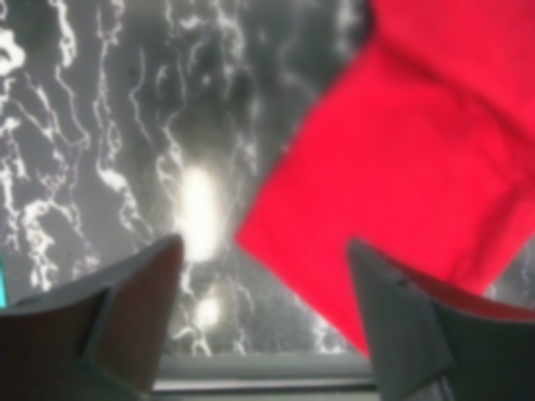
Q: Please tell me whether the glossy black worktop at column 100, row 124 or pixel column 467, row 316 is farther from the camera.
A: the glossy black worktop at column 100, row 124
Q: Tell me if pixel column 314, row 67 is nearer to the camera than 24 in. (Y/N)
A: Y
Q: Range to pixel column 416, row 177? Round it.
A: around 11 in
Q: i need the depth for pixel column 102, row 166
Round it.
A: around 12 in
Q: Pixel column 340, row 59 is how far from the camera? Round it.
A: around 11 in
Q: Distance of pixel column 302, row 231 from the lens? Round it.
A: around 12 in
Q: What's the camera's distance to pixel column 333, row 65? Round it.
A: around 11 in
